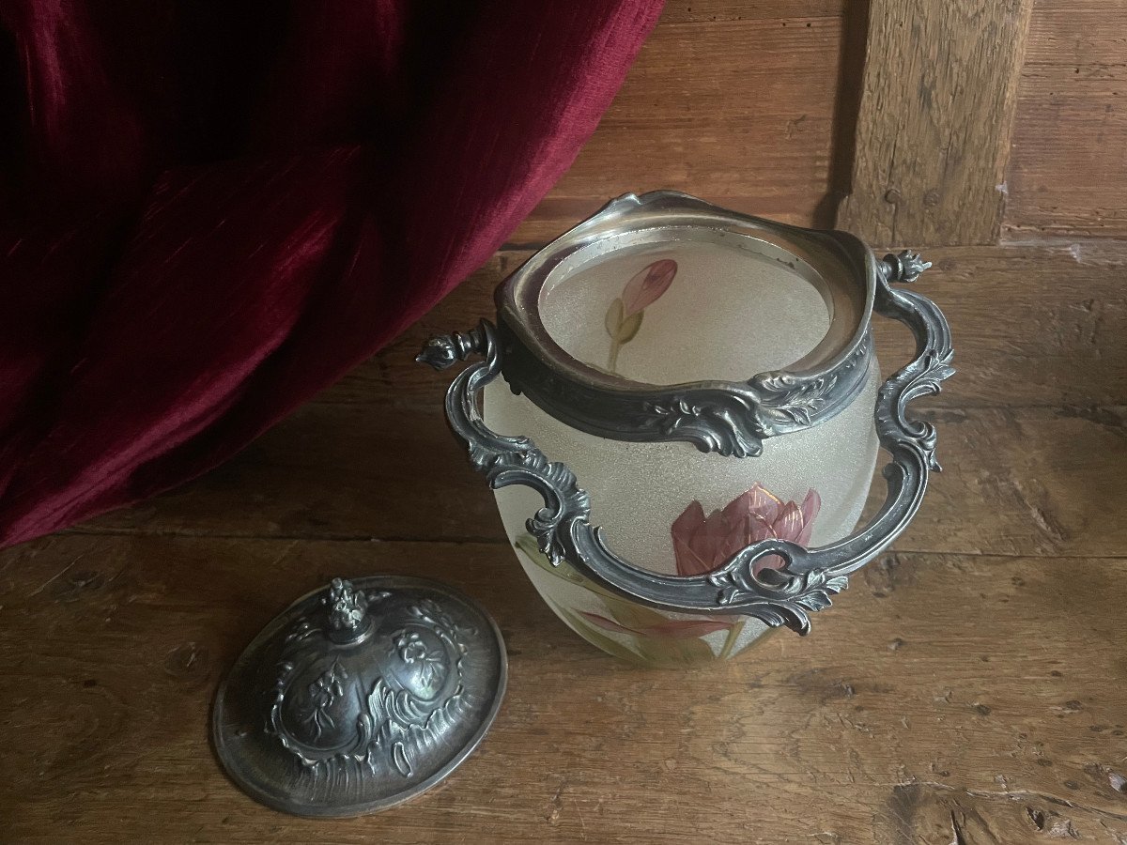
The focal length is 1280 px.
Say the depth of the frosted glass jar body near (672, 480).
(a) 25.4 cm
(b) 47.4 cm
b
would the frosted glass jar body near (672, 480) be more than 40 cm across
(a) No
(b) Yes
a
